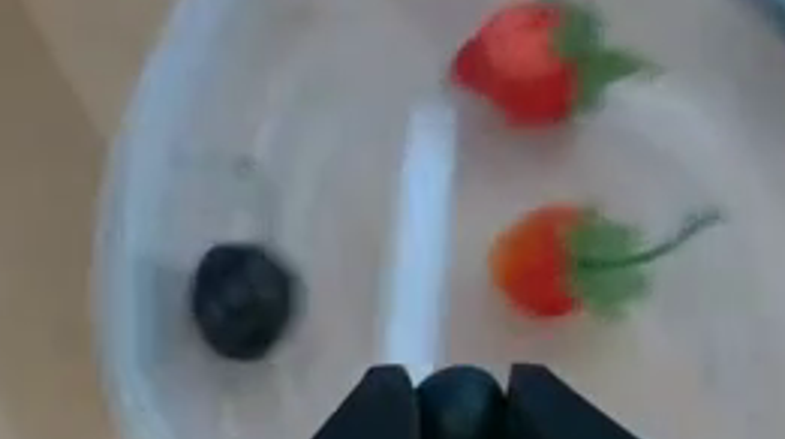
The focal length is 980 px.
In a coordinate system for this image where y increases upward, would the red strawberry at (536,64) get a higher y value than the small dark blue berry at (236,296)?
yes
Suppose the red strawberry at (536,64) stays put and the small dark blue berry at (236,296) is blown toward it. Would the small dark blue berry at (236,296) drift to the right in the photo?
yes
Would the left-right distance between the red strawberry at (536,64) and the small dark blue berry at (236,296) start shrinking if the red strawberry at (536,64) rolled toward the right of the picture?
no
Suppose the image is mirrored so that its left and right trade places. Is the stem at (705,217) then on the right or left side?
left
